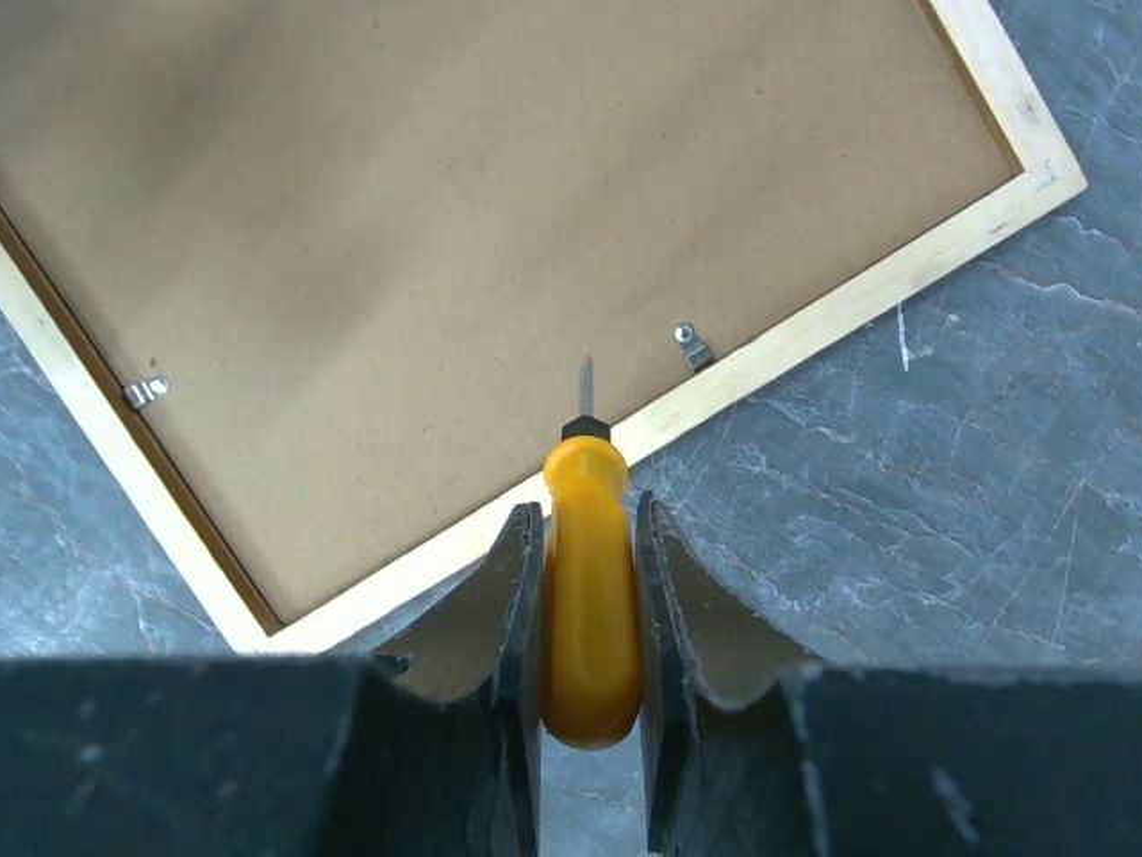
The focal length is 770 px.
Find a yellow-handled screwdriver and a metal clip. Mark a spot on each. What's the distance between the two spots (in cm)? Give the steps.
Yellow-handled screwdriver: pixel (589, 682), depth ≈ 10.3 cm
Metal clip: pixel (695, 349), depth ≈ 27.3 cm
Offset in the image plane ≈ 7.1 cm
Depth offset = 27.3 - 10.3 = 17.0 cm
Total distance = sqrt(offset in the image plane^2 + depth offset^2) = sqrt(7.1^2 + 17.0^2) = 18.4 cm
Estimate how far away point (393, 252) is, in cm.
28.0
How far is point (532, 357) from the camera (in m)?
0.282
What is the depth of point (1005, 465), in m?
0.274
